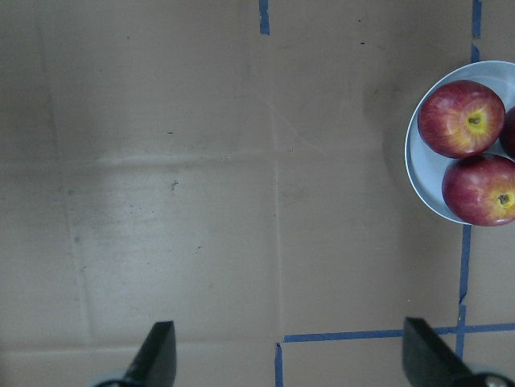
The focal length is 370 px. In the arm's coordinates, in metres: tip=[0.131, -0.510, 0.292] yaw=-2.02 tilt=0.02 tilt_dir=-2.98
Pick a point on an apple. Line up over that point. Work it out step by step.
Apple: pixel (462, 116)
Going straight down, the gripper lands at: (268, 214)
Gap right in the picture ≈ 0.187 m
Gap up in the picture ≈ 0.105 m
Picture right, in the arm's axes = (cos(yaw), sin(yaw)) = (cos(-2.02), sin(-2.02)) = (-0.434, -0.901)
Picture up, in the arm's axes = (-sin(yaw), cos(yaw)) = (0.901, -0.434)
Move = gap right × picture right + gap up × picture up = 0.187 × (-0.434, -0.901) + 0.105 × (0.901, -0.434) = (0.013, -0.214) m
Target = tip + move = (0.131, -0.510) + (0.013, -0.214) = (0.144, -0.724) m
Distance to move = √(0.013² + (-0.214)²) = 0.214 m
Lined up to begin with (within 0.02 m)? 0.214 ≥ 0.02, so no
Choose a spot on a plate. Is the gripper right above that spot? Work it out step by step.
Plate: pixel (426, 167)
Going straight down, the gripper lands at: (268, 214)
Gap right in the picture ≈ 0.184 m
Gap up in the picture ≈ 0.053 m
Picture right, in the arm's axes = (cos(yaw), sin(yaw)) = (cos(-2.02), sin(-2.02)) = (-0.434, -0.901)
Picture up, in the arm's axes = (-sin(yaw), cos(yaw)) = (0.901, -0.434)
Move = gap right × picture right + gap up × picture up = 0.184 × (-0.434, -0.901) + 0.053 × (0.901, -0.434) = (-0.032, -0.189) m
Target = tip + move = (0.131, -0.510) + (-0.032, -0.189) = (0.099, -0.699) m
Distance to move = √((-0.032)² + (-0.189)²) = 0.192 m
Lined up (within 0.02 m)? 0.192 ≥ 0.02, so no
